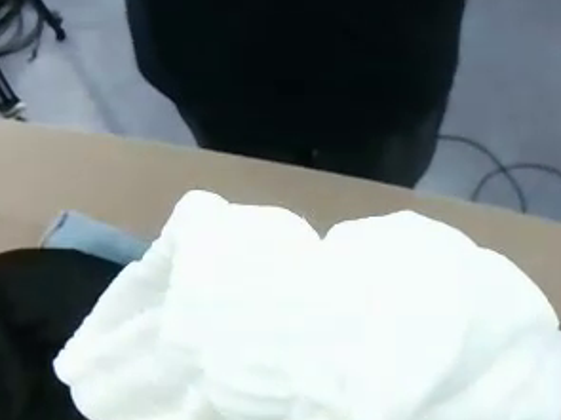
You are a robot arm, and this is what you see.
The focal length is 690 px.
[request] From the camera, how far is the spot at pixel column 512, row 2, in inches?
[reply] Roughly 72 inches.
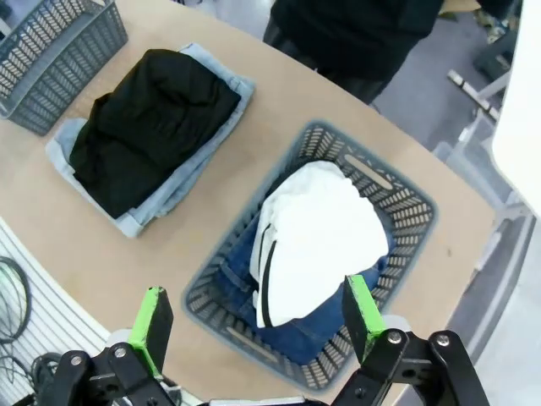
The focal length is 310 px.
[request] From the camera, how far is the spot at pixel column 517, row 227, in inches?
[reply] Roughly 58 inches.
